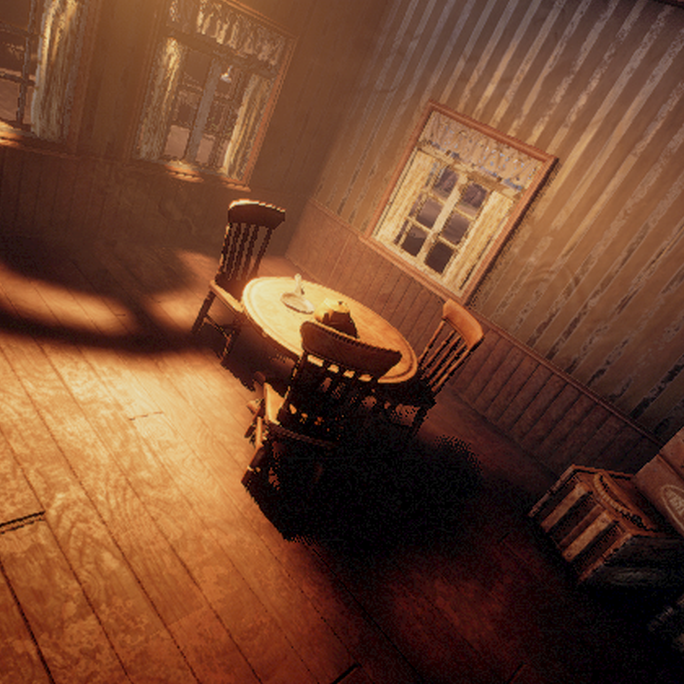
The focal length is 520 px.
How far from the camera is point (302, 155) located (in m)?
6.55

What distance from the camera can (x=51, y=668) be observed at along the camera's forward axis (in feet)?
6.25

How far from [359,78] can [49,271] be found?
423 cm

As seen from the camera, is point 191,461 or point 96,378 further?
point 96,378

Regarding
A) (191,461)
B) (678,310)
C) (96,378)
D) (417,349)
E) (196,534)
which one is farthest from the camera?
(417,349)

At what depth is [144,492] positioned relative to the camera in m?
2.83

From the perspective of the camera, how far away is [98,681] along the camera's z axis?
1.94 metres

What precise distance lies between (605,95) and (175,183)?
4.10m

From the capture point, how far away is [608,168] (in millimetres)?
4883

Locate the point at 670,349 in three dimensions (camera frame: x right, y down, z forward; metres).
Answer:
(2.77, 0.08, 4.66)

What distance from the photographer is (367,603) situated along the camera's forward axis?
2.86 metres

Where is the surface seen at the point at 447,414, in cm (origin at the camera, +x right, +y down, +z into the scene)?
(104, 75, 533)

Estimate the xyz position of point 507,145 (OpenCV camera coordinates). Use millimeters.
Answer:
(1582, -1890, 5352)

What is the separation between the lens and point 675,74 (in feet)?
15.0

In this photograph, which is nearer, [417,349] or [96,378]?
[96,378]

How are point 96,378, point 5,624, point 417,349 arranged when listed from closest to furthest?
point 5,624
point 96,378
point 417,349

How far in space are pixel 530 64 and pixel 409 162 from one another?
4.67 feet

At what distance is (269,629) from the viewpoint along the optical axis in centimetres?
247

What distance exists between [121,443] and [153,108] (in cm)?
333

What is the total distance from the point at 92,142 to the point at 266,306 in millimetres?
2542

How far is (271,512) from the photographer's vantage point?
314 cm

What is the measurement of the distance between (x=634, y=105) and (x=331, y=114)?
3230 millimetres

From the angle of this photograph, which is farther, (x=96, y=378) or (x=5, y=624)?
(x=96, y=378)
